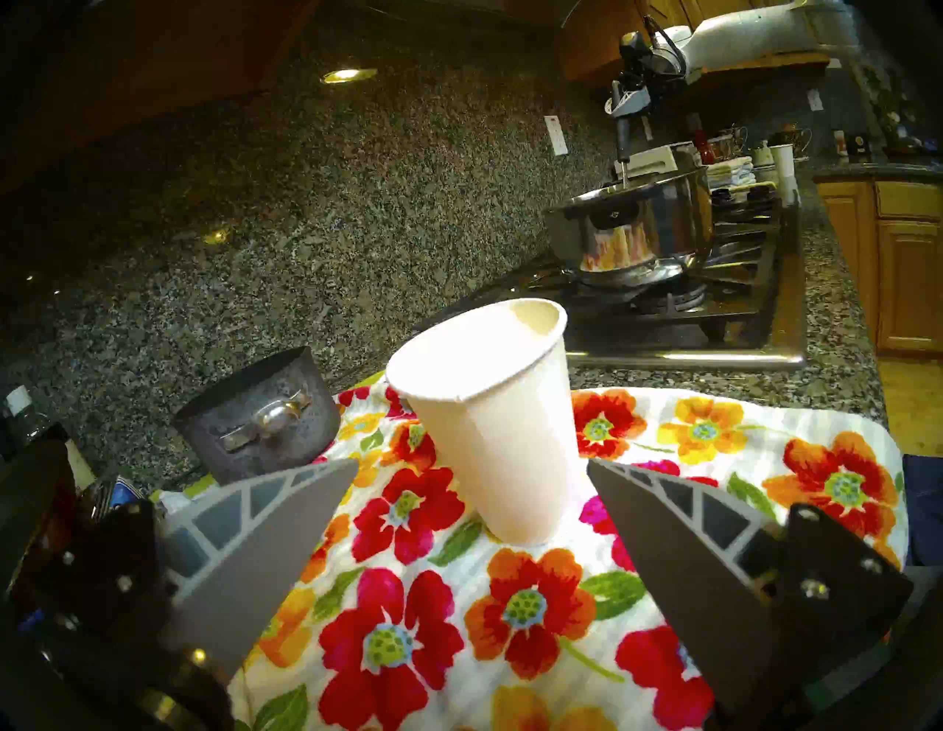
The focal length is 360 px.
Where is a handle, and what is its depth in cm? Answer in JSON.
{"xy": [283, 412], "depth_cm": 30.7}
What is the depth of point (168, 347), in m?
0.412
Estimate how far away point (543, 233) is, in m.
0.917
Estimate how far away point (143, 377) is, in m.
0.392
